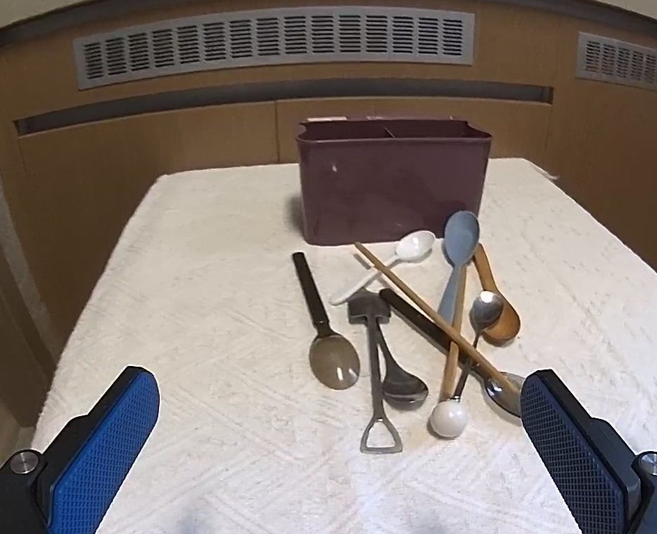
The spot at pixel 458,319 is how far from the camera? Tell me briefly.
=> In this image, the depth of the spot at pixel 458,319 is roughly 31.2 cm.
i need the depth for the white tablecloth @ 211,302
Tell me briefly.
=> The range from the camera to the white tablecloth @ 211,302 is 34.4 cm.
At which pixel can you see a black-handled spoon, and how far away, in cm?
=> 326,330, 31.0 cm
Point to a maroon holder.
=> 393,183
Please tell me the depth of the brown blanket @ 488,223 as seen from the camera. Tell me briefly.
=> I don't see the brown blanket anywhere in the frame.
